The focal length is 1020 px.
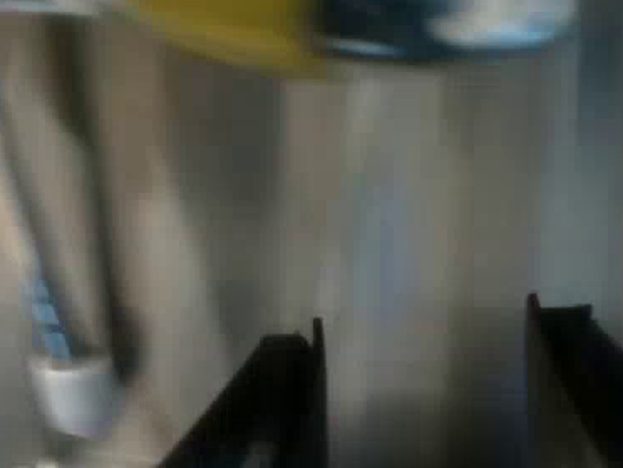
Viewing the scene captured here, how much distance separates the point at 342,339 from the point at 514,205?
45 millimetres

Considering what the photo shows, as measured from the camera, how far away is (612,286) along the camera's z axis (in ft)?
0.601

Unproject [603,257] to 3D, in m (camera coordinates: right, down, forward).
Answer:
(0.053, 0.004, 0.181)

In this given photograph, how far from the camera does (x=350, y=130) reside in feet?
0.593

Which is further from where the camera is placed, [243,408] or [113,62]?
[113,62]

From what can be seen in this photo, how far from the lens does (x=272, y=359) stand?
0.101 metres

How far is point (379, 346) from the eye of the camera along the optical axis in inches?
7.83

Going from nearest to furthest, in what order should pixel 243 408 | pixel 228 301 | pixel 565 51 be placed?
pixel 243 408 → pixel 565 51 → pixel 228 301

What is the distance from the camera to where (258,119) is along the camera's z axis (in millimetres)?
184

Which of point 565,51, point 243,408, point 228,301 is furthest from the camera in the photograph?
point 228,301

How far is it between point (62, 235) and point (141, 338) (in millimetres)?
26

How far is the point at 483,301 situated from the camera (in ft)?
0.621

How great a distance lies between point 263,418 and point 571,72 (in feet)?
0.334

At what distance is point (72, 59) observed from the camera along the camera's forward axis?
186mm

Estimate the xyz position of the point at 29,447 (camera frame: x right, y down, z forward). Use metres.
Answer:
(-0.059, 0.045, 0.228)

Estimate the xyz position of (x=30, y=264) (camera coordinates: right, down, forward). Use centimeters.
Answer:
(-5.4, 0.6, 20.8)

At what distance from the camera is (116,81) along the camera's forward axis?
0.187 meters

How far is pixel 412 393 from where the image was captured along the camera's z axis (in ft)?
0.662

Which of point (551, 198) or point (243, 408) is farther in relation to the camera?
point (551, 198)

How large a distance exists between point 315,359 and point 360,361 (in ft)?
0.324

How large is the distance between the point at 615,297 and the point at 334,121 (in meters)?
0.061

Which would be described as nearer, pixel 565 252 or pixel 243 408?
pixel 243 408

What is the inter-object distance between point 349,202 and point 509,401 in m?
0.050
